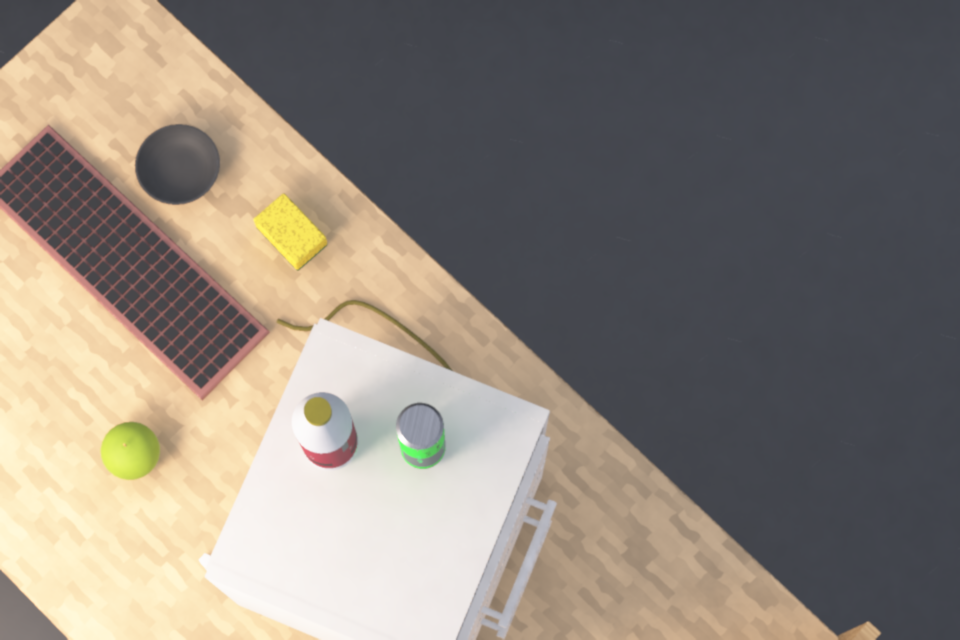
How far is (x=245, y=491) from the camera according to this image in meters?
2.21

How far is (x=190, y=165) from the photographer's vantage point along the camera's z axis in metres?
2.64

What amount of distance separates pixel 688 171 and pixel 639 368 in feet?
1.29

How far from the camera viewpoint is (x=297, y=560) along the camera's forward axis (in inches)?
86.07

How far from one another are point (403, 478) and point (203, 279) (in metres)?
0.53

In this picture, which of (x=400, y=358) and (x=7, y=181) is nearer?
(x=400, y=358)

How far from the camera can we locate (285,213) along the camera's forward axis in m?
2.59

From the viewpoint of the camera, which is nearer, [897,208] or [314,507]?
[314,507]

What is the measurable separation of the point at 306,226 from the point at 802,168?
131.5cm

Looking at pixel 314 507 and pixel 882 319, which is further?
pixel 882 319

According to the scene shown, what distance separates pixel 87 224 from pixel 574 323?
3.783 ft

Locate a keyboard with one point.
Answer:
(127, 263)

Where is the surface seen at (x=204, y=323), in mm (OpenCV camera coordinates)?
(-374, 5, 2569)

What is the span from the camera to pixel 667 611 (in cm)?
249.2

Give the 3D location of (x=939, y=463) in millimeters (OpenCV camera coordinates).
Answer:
(834, 260, 3438)

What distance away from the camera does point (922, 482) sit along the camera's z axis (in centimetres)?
343.0

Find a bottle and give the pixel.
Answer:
[325,431]

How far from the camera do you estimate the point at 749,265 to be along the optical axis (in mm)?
3530

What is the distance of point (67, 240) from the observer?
2.60 meters
